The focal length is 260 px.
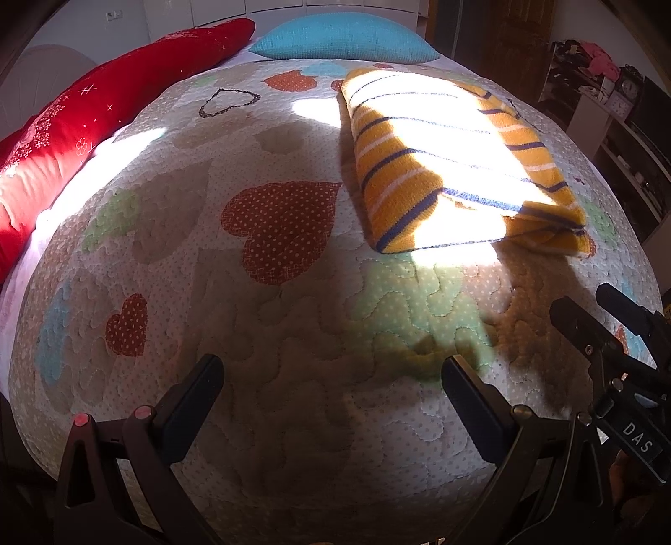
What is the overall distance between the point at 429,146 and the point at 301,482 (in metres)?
0.198

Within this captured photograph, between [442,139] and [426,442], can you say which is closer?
[426,442]

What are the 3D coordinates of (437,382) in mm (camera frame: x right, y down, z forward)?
(53, 51, 115)

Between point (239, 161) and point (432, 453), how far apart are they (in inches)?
10.51

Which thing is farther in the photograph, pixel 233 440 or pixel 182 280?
pixel 182 280

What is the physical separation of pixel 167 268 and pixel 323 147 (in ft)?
0.566

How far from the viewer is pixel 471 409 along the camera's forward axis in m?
0.079

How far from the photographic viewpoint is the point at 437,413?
108 millimetres

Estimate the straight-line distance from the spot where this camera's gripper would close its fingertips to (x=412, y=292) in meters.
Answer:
0.054

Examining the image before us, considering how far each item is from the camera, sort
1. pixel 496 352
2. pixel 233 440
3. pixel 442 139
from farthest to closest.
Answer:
1. pixel 442 139
2. pixel 496 352
3. pixel 233 440

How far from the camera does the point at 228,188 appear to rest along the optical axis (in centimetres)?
19.5

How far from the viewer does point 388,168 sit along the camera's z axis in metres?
0.135

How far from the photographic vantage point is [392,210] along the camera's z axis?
0.131 metres

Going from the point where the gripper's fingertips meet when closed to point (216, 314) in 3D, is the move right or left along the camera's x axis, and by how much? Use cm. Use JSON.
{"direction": "left", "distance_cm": 6.5}

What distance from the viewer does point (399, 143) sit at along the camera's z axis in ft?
0.455

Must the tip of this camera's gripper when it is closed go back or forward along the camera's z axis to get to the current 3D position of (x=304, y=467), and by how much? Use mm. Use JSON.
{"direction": "back", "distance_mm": 35}

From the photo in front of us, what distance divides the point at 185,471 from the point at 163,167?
0.943 ft

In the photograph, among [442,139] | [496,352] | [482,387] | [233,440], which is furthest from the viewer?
[442,139]

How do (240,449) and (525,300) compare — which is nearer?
(240,449)

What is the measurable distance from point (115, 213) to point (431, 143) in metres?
0.293

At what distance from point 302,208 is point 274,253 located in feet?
0.135

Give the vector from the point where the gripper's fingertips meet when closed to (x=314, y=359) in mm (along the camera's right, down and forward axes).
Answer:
(-8, 4, -8)

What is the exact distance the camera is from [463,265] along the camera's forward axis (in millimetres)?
151

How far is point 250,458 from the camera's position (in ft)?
0.317

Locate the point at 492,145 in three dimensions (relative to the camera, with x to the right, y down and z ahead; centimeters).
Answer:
(12.6, -10.7, 15.4)

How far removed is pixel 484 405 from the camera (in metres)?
0.071

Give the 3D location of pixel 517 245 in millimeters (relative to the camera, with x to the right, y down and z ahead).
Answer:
(143, -27, 160)
